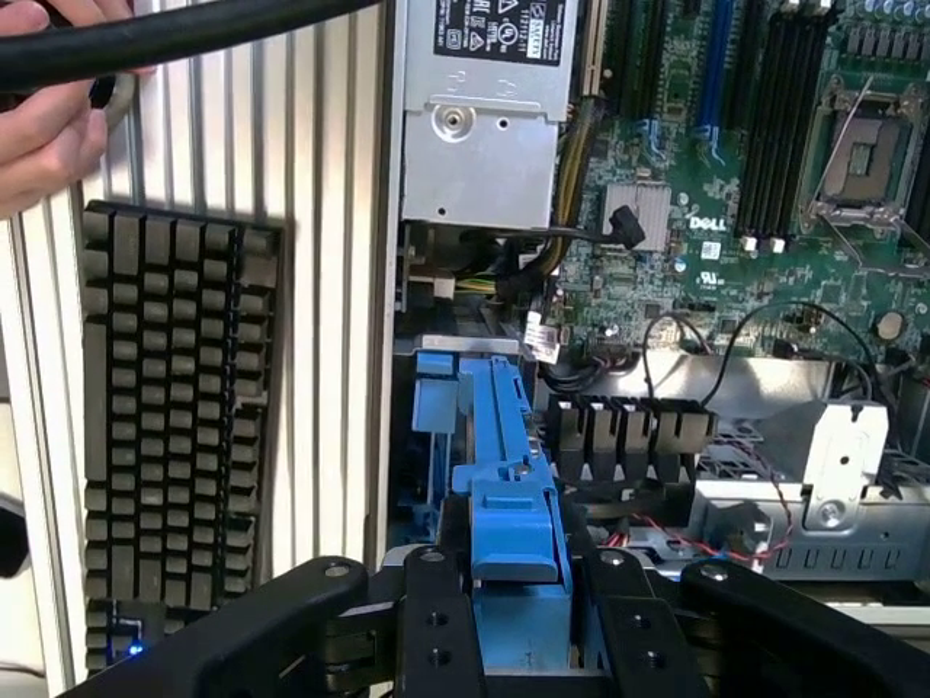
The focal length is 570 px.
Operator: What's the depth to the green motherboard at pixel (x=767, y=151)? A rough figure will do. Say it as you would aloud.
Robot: Thirty-nine centimetres.
